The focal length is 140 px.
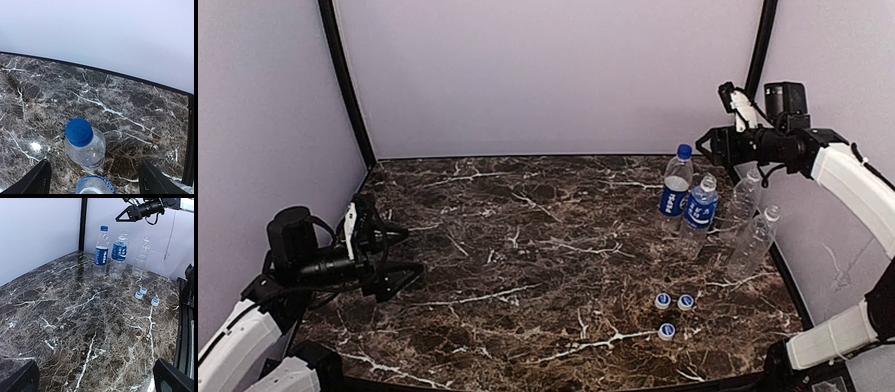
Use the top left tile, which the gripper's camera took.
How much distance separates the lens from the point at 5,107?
443 millimetres

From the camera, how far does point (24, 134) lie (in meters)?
0.39

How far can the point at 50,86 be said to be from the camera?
0.49 m

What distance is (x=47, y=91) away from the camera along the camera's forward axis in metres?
0.48

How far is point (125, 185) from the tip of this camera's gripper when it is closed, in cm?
27.9

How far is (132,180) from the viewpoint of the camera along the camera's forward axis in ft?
1.00

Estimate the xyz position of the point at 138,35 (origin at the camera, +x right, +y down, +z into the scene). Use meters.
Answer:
(0.126, -0.184, 0.376)

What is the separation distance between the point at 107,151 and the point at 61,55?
0.43 m

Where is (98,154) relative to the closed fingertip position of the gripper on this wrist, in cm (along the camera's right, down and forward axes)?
(0.3, 3.0, 9.3)

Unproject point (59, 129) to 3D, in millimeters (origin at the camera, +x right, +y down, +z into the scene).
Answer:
(-111, 97, 396)

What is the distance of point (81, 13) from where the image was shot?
1.246ft

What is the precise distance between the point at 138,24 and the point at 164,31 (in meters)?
0.08

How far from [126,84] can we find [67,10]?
0.32 meters

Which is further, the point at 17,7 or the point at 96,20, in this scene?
the point at 17,7

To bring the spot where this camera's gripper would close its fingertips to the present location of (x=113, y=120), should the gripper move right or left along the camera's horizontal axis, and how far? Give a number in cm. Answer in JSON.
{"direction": "right", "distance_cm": 5.1}

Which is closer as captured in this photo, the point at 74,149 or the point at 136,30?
the point at 74,149

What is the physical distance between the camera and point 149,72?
0.47m

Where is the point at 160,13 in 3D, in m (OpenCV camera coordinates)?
(0.171, -0.222, 0.295)

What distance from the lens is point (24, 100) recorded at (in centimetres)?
46.1

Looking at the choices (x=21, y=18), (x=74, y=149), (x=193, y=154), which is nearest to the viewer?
(x=74, y=149)

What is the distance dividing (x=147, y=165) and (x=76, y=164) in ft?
0.99

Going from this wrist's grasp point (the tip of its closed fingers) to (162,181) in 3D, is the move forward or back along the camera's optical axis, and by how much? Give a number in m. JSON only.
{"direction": "back", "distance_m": 0.031}

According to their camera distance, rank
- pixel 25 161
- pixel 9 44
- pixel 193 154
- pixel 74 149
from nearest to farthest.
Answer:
pixel 74 149, pixel 25 161, pixel 193 154, pixel 9 44

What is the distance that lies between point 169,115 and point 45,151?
39.5 cm

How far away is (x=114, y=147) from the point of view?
36.0 cm

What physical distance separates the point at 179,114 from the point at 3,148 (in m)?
0.59

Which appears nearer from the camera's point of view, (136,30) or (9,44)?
(136,30)
